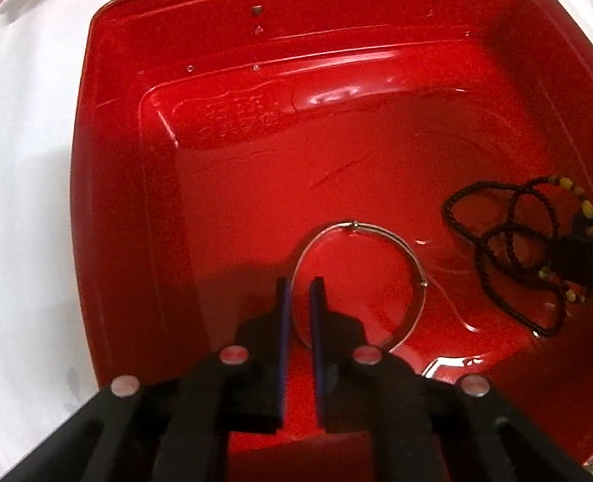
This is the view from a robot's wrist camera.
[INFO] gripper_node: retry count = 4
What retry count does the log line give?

The log line gives a retry count of 4.

Depth estimate for point column 235, row 361, please.

Roughly 7.9 cm.

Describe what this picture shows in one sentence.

A black two-fingered gripper is held over a shiny red tray containing a thin metal ring and a dark braided cord with beads.

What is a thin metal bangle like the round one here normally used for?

Wearing on the wrist as jewellery

point column 203, row 229 or the glossy red tray at column 115, row 149 nearer to camera

The glossy red tray at column 115, row 149.

Which is further off, point column 462, row 95 or point column 180, row 61?

Point column 462, row 95.

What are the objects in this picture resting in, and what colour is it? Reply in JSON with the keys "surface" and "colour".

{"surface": "tray", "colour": "red"}

What's the depth to point column 507, row 225?

Roughly 16.1 cm.

